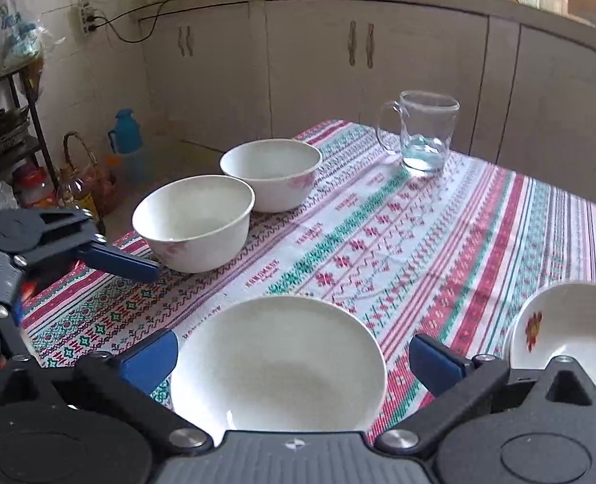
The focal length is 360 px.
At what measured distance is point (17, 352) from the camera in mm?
124

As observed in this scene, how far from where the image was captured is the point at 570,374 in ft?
0.23

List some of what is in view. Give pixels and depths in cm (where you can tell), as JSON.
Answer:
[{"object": "patterned cloth", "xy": [403, 248], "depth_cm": 32.9}, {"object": "glass mug", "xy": [425, 129]}]

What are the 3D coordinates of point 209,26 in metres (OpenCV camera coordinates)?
(-0.349, -0.863, 1.218)

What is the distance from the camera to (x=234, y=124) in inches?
56.60

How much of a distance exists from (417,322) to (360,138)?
1.200 ft

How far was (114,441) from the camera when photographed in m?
0.05

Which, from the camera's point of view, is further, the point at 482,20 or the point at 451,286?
the point at 482,20

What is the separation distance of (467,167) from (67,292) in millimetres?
515

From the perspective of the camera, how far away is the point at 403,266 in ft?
1.01

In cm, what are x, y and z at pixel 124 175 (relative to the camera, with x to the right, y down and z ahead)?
(-78.3, -30.7, 148.0)

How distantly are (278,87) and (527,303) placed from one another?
1188mm

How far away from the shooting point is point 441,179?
0.44m

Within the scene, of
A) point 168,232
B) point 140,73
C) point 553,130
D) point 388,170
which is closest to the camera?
point 168,232

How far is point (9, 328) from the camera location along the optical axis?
0.424ft

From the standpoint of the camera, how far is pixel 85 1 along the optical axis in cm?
114.6

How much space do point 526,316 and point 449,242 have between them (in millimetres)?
141

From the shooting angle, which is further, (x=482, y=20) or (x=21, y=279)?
(x=482, y=20)
